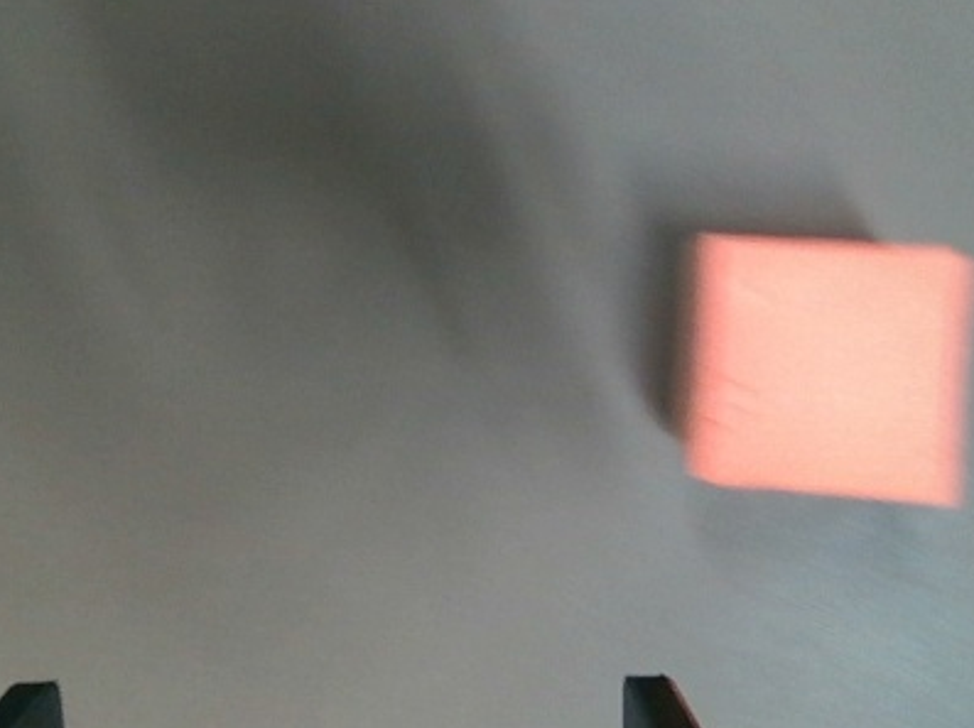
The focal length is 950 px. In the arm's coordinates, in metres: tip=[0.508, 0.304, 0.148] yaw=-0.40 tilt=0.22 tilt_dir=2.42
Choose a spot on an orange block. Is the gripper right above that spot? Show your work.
Orange block: pixel (830, 344)
Spot straight below the gripper: (469, 507)
Gap right in the picture ≈ 0.099 m
Gap up in the picture ≈ 0.056 m
Picture right, in the arm's axes = (cos(yaw), sin(yaw)) = (cos(-0.40), sin(-0.40)) = (0.921, -0.389)
Picture up, in the arm's axes = (-sin(yaw), cos(yaw)) = (0.389, 0.921)
Move = gap right × picture right + gap up × picture up = 0.099 × (0.921, -0.389) + 0.056 × (0.389, 0.921) = (0.113, 0.013) m
New position = tip + move = (0.508, 0.304) + (0.113, 0.013) = (0.621, 0.317) m
Length of the move = √(0.113² + 0.013²) = 0.114 m
Lined up (within 0.02 m)? 0.114 ≥ 0.02, so no
